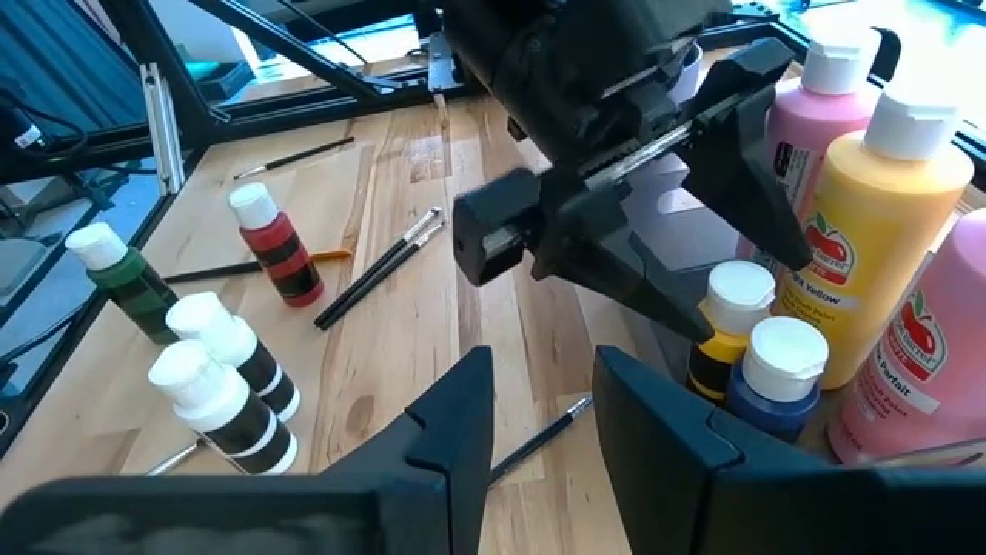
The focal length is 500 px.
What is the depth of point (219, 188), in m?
0.55
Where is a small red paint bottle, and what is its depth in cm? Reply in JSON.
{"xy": [268, 232], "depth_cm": 34.4}
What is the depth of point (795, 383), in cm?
18.1
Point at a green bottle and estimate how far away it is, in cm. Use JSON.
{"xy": [120, 272], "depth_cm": 33.8}
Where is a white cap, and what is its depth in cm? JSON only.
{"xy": [786, 356], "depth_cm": 18.0}
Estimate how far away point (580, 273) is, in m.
0.22
